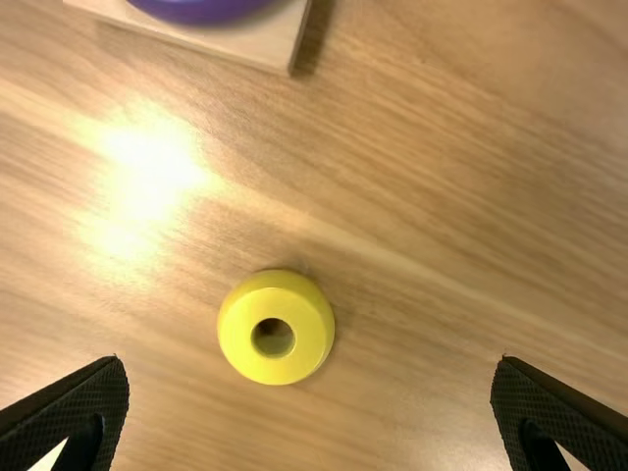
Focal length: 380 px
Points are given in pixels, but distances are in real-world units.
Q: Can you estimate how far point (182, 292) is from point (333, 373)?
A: 7.9 cm
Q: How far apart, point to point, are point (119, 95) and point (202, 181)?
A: 4.9 cm
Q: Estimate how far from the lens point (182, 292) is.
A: 17.3 cm
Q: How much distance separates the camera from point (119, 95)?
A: 15.7 cm
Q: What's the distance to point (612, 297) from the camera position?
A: 16.8 cm
